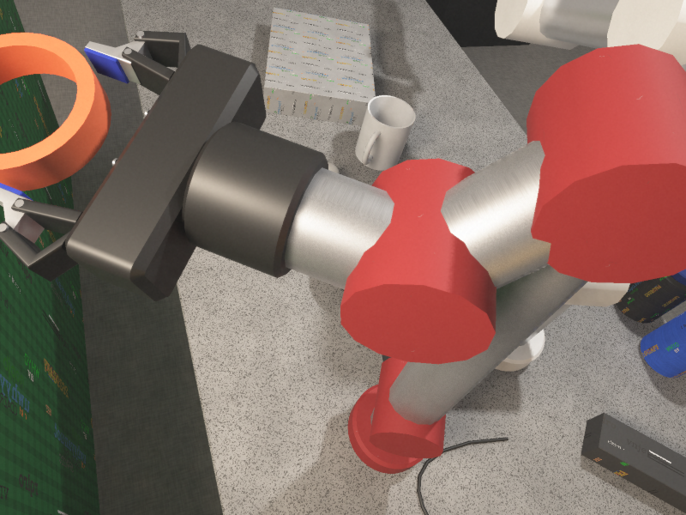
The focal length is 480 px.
**300 millimeters: is the surface at column 458, row 367 farther than that from the camera? Return a boolean.**
True

**What's the camera's distance to the box near column 318, row 68 in mm?**
906 millimeters

**The surface at column 646, row 360 farther than the surface at column 551, row 193 by in mm?**
529 millimeters

**The mug near column 383, row 135 is how far from the camera in mm?**
799 millimeters

**Please report the distance between the lens and the surface at column 569, row 228. (Unit: mm)**
213 millimeters

**What's the camera's distance to the surface at column 643, row 95 in mm?**
203 millimeters

